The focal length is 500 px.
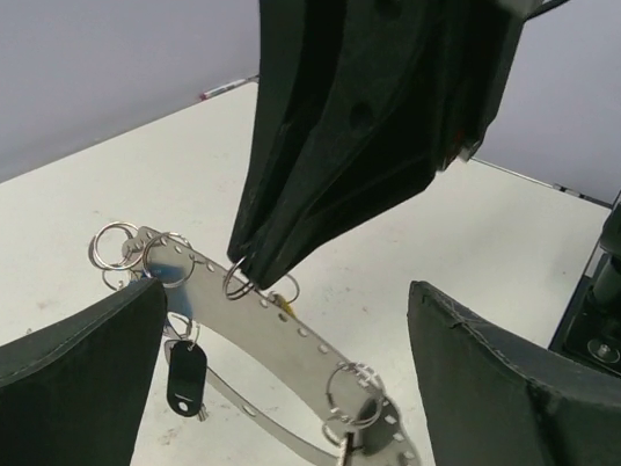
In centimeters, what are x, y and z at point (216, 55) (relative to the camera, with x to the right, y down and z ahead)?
(-18.5, -34.8, 97.6)

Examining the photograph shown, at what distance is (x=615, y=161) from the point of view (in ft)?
2.519

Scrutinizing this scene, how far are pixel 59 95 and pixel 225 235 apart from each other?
367 millimetres

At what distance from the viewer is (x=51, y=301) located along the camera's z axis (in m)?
0.523

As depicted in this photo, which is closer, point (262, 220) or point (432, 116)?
point (432, 116)

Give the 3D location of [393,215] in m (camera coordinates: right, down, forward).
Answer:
(0.113, -0.025, 0.690)

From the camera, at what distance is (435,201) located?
28.54 inches

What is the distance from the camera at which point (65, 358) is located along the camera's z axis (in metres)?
0.088

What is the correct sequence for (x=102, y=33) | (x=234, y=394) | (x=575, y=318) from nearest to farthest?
(x=234, y=394)
(x=575, y=318)
(x=102, y=33)

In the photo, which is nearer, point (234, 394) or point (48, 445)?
point (48, 445)

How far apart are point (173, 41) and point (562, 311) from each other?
0.746 meters

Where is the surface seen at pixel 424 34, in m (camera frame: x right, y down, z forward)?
(0.026, -0.046, 0.116)

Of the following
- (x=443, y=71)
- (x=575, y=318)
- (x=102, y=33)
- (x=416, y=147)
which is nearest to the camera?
(x=443, y=71)

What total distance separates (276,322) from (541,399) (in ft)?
0.436

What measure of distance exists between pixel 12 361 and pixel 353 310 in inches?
18.72

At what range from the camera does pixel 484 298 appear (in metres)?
0.572

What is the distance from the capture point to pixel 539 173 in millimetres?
845

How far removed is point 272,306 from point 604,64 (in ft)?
2.394

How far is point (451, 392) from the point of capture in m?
0.105

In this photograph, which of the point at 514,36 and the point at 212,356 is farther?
the point at 212,356

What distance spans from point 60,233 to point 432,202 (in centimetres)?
49.8

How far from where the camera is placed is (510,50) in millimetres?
141

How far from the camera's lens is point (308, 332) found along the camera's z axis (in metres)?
0.187
